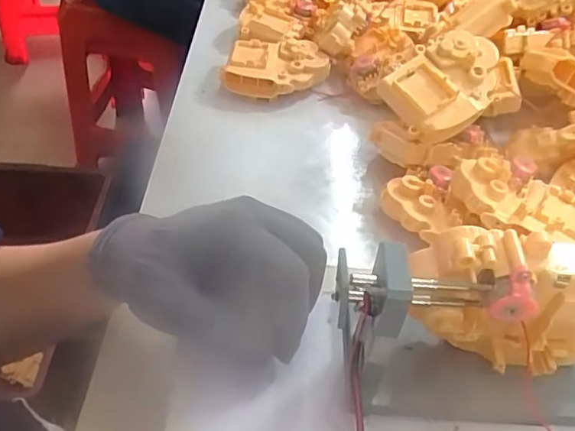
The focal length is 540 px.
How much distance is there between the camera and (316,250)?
0.27 m

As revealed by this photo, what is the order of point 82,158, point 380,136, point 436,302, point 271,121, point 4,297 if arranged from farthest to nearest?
point 82,158
point 271,121
point 380,136
point 4,297
point 436,302

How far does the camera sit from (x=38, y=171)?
1.18 m

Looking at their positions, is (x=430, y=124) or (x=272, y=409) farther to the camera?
(x=430, y=124)

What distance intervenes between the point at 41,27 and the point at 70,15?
632 mm

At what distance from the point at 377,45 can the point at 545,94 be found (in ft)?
0.55

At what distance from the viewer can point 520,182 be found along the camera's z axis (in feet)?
1.25

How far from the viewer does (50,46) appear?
174.7 cm

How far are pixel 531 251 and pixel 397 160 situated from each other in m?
0.23

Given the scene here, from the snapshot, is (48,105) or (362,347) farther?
(48,105)

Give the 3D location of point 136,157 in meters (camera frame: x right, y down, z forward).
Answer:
(-0.380, -0.145, 1.357)

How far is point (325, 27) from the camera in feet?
1.78

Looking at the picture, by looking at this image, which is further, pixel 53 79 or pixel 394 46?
pixel 53 79

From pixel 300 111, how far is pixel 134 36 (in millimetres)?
763

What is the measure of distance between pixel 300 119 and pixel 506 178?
213 mm

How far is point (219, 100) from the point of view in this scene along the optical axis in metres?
0.52

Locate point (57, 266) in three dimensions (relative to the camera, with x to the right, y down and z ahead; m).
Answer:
(-0.142, 0.031, 0.334)

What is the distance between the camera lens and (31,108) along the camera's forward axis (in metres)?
1.88

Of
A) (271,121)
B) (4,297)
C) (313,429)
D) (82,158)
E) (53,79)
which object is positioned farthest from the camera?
(53,79)

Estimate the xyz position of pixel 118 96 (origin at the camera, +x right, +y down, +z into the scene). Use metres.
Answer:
(-0.536, -0.378, 1.712)

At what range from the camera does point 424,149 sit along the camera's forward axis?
42.2cm

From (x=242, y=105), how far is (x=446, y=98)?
199 millimetres

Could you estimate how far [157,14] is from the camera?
1.04 metres
